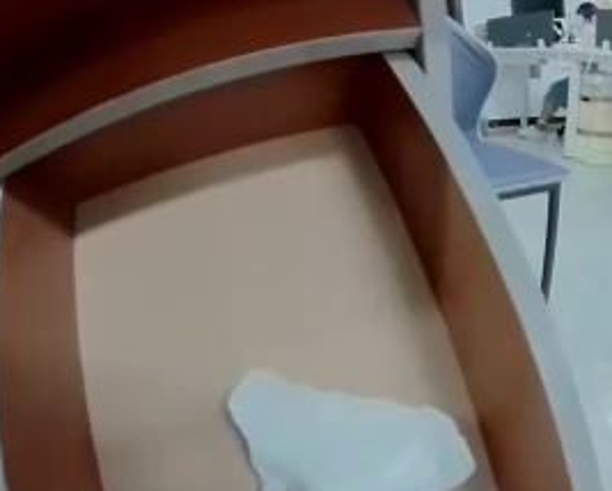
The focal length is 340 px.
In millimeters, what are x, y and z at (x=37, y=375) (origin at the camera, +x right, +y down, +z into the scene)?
(-111, 45, 114)

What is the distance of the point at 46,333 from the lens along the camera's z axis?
13.0cm

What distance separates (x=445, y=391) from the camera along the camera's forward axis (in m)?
0.134

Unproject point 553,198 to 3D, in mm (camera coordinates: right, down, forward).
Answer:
(591, -148, 750)

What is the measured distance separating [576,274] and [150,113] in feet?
4.440

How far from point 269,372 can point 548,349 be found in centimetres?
10.8

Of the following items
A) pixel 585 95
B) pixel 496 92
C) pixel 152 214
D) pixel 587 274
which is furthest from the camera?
pixel 496 92

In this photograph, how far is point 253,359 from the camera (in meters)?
0.145

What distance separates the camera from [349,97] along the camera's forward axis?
0.632 feet

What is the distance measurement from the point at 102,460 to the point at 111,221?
0.417 feet

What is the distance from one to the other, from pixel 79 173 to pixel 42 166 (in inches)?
0.80

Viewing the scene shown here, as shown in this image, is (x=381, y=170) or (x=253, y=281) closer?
(x=253, y=281)

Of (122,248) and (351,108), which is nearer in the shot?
(122,248)

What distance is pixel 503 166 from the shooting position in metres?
0.793

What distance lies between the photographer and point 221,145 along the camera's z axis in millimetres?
201

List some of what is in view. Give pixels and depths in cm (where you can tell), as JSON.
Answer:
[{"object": "open brown wooden drawer", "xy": [184, 306], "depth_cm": 15.9}, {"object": "white crumpled paper wad", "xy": [358, 448]}]

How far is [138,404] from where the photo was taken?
13.7 centimetres

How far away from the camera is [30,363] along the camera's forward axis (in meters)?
0.113
